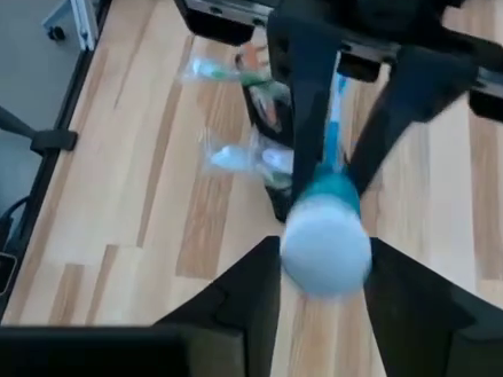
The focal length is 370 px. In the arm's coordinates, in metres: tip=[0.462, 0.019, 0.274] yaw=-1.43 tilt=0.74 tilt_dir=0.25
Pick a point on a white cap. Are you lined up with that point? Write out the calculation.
White cap: at (325, 242)
Where the gripper would land, going straight down: (322, 250)
Offset right in the image ≈ 0.001 m
Offset up in the image ≈ -0.002 m
Image right, in the arm's axes = (cos(yaw), sin(yaw)) = (cos(-1.43), sin(-1.43)) = (0.140, -0.990)
Image up, in the arm's axes = (-sin(yaw), cos(yaw)) = (0.990, 0.140)
Move = offset right · image right + offset up · image up = 0.001 · (0.140, -0.990) + (-0.002) · (0.990, 0.140) = (-0.002, -0.001) m
Goal = tip + move = (0.462, 0.019) + (-0.002, -0.001) = (0.460, 0.018) m
Distance to move = √((-0.002)² + (-0.001)²) = 0.002 m
Lined up (within 0.02 m)? 0.002 < 0.02, so yes
